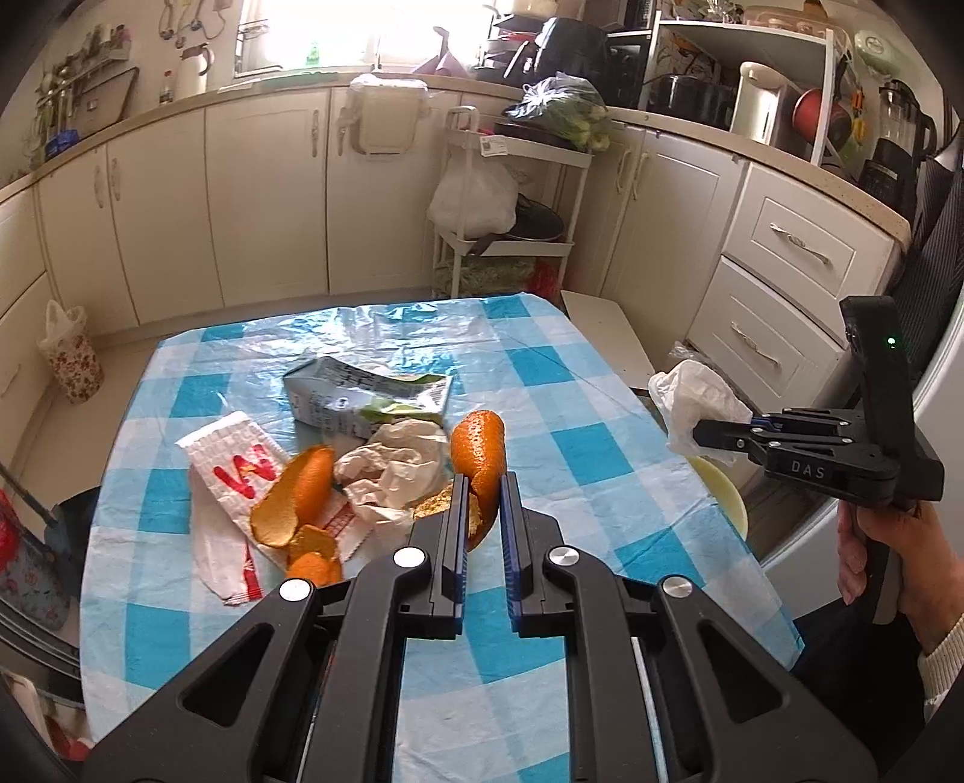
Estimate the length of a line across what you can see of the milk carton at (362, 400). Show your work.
True span: about 5.0 cm
Endpoints: (356, 439), (367, 371)
Span in pixels = sqrt((367 - 356)^2 + (439 - 371)^2) = 69 px
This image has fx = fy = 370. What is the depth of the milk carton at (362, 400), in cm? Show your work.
Depth = focal length * true span / span in pixels = 370 * 5.0 / 69 = 26.8 cm
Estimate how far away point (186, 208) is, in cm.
72.7
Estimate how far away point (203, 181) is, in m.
0.701
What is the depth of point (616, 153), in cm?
80.9
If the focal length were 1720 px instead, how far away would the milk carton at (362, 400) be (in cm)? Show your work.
Depth = focal length * true span / span in pixels = 1720 * 5.0 / 69 = 124.6 cm
